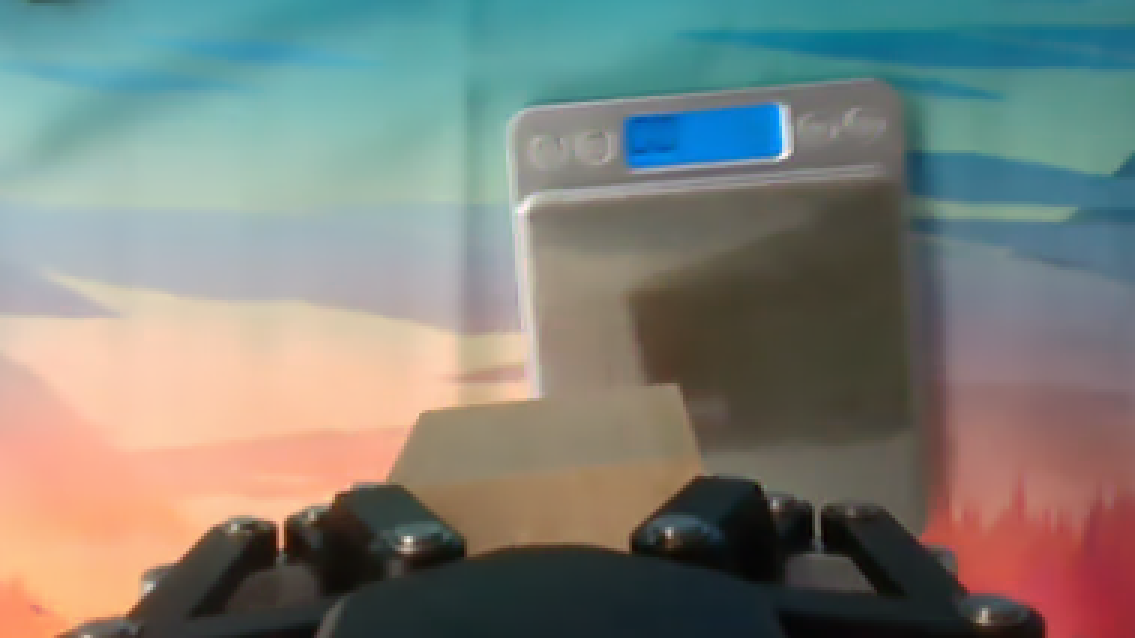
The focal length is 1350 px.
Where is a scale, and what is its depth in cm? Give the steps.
Location: (714, 202)
Edge pixels: (526, 333), (911, 302)
Size in pixels = sqrt((911 - 526)**2 + (333 - 302)**2) = 386 px
True size ~ 10.3 cm
Depth = focal length * true size / size in pixels = 1350 * 10.3 / 386 = 36.0 cm
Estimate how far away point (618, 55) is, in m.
0.368
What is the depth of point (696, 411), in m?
0.366
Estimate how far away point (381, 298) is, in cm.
37.4
